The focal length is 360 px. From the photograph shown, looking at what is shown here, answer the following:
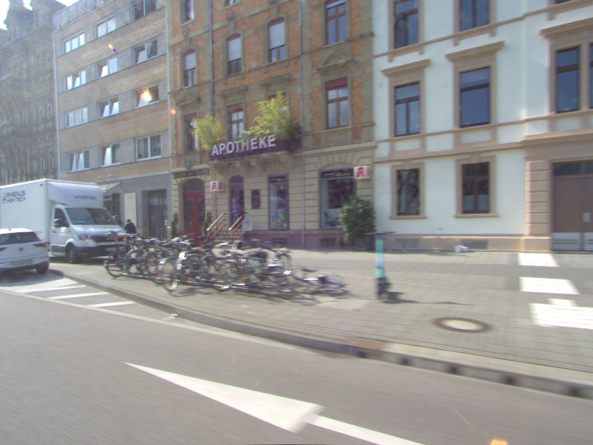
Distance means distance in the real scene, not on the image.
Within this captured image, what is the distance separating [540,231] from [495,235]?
4.69 ft

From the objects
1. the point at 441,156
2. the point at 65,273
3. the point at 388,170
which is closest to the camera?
the point at 65,273

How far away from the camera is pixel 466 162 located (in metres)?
14.4

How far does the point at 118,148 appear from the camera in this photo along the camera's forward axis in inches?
1010

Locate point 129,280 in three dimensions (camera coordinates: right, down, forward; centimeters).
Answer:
(-437, 145, 937)

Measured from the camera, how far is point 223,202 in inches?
822

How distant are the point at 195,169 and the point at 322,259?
11.0 meters

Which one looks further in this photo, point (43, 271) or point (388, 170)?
point (388, 170)

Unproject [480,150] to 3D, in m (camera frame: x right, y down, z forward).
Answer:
(6.95, -2.61, 14.00)

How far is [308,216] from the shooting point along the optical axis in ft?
58.5

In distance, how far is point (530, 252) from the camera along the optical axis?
1321 centimetres

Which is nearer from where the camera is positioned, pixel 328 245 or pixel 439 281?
pixel 439 281

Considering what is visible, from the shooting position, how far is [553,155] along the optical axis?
12907 millimetres

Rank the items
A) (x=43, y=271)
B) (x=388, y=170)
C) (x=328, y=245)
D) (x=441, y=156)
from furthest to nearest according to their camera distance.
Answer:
1. (x=328, y=245)
2. (x=388, y=170)
3. (x=441, y=156)
4. (x=43, y=271)

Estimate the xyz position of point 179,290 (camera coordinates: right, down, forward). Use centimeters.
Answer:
(-257, 145, 792)

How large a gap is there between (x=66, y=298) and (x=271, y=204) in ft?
56.8

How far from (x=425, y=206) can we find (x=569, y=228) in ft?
15.9

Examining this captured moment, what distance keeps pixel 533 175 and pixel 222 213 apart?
14830 millimetres

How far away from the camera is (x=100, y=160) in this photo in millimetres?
28159

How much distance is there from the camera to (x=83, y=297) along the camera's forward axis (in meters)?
7.97

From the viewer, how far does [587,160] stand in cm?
1255

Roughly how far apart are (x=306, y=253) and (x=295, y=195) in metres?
3.48

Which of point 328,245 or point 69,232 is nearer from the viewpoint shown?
point 69,232
